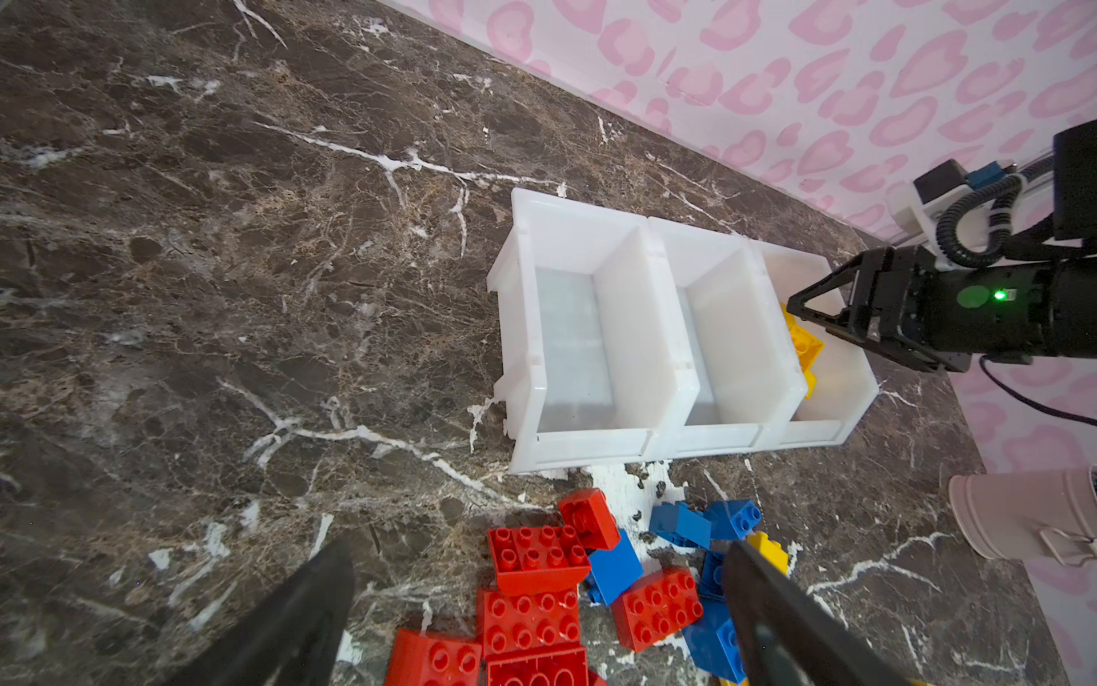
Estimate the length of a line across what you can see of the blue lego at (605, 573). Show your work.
Physical span ≈ 4.1 cm
Opposite edges: (589, 587), (634, 551)
Span in pixels = √((634 - 589)² + (587 - 551)²) = 58 px
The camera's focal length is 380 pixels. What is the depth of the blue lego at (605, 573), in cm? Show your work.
Distance = focal length × physical span / span in pixels = 380 × 4.1 / 58 = 26.9 cm
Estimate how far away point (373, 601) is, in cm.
22.5
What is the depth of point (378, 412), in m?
0.26
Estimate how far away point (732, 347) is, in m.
0.37
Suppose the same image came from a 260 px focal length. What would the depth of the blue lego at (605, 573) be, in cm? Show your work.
Distance = focal length × physical span / span in pixels = 260 × 4.1 / 58 = 18.4 cm
